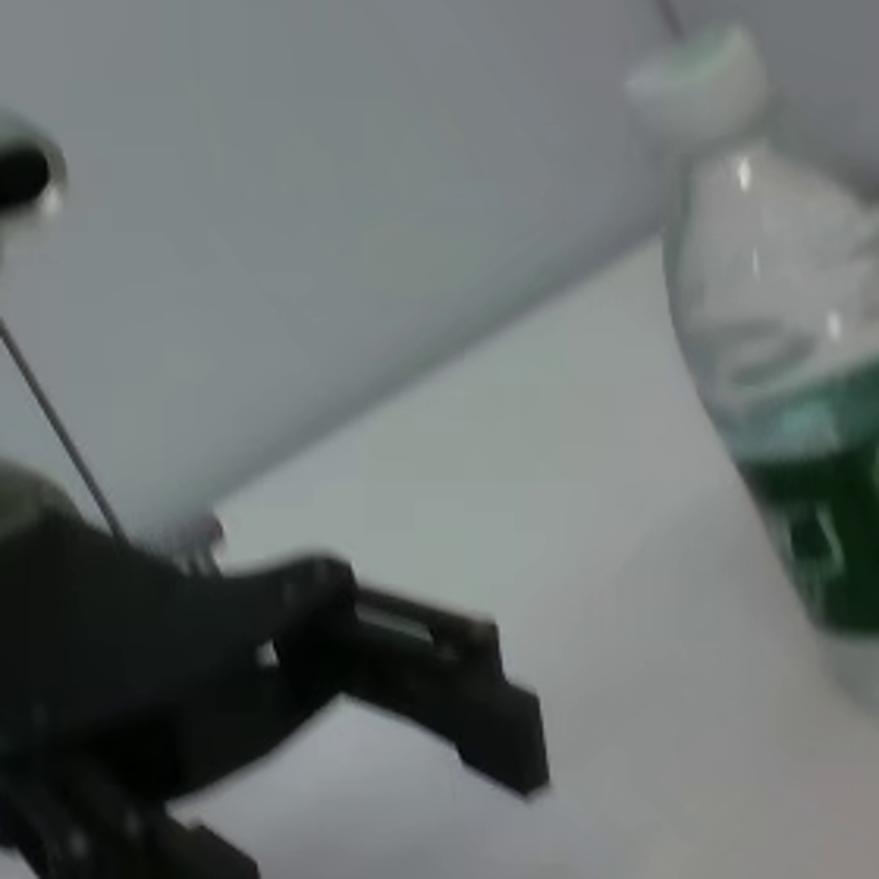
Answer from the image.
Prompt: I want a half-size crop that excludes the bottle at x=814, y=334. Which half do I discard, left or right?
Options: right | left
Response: right

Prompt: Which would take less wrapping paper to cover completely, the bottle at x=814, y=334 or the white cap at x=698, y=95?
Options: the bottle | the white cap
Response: the white cap

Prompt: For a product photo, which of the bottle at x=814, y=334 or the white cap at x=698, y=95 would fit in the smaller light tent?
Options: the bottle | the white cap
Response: the white cap

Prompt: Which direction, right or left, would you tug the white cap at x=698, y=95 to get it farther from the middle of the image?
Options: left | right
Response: right

